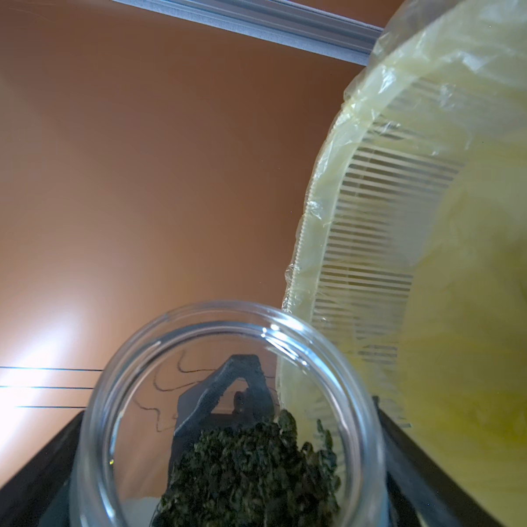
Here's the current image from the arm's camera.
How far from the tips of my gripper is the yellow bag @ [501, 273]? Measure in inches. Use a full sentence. The distance from the fingertips to the yellow bag @ [501, 273] is 10.6 inches.
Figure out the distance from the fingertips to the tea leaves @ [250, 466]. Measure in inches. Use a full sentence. The distance separating the tea leaves @ [250, 466] from the fingertips is 0.9 inches.
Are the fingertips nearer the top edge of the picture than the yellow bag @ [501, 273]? No.
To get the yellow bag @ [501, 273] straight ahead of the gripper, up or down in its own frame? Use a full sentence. In the tool frame, the vertical direction toward the yellow bag @ [501, 273] is down.
